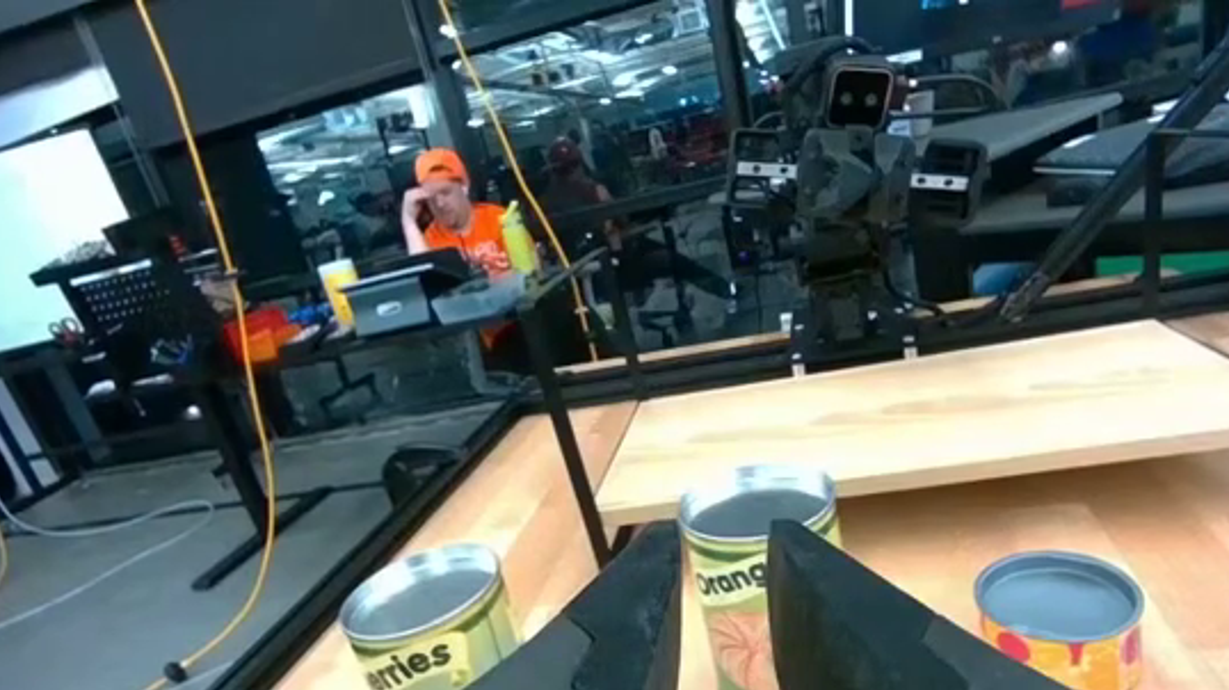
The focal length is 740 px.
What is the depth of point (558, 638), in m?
0.069
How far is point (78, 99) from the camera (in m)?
3.527
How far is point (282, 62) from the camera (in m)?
3.512
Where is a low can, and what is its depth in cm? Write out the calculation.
Location: (423, 615)
Edge pixels: (358, 659), (504, 592)
Size in the image = √((504 − 358)² + (659 − 592)²) = 161 px
True size ≈ 6.2 cm
Distance from the camera = focal length × true size ÷ size in the image = 740 × 6.2 ÷ 161 = 28.5 cm
